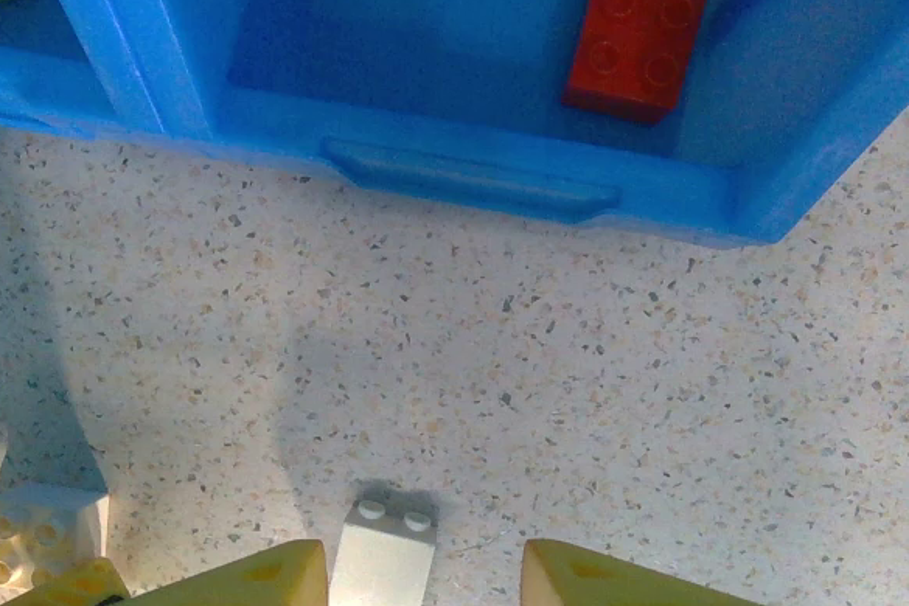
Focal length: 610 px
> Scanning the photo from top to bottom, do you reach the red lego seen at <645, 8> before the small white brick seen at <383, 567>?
Yes.
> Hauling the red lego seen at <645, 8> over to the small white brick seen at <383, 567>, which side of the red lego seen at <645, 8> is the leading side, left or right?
Left.
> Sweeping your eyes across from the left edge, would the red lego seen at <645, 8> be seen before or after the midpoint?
After.
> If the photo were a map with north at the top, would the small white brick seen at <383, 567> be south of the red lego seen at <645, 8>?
Yes.
